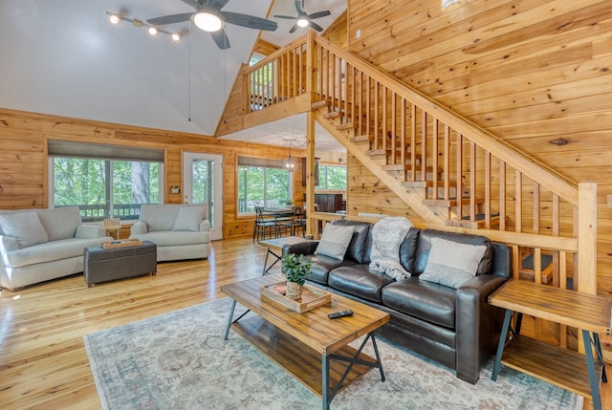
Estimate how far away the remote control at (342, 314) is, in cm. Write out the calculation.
Edge pixels: (328, 316), (353, 312)
Real size across the line of sight ≈ 16.2 cm
Size in pixels = √((353 − 328)² + (316 − 312)²) = 25 px
Focal length ≈ 300 px
Depth = focal length × real size ÷ size in pixels = 300 × 16.2 ÷ 25 = 194.4 cm
